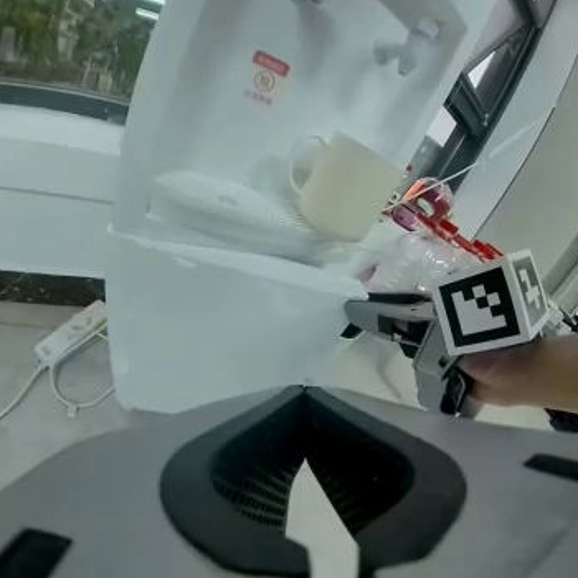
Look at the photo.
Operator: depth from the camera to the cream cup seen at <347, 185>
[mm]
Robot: About 220 mm from the camera.
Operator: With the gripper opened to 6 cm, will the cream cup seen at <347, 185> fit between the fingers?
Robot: Nope
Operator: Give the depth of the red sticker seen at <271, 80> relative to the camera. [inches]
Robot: Depth: 7.7 in.
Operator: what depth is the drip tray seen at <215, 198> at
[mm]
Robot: About 207 mm from the camera.
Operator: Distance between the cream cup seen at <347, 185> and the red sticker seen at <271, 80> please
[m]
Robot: Estimated: 0.122 m.
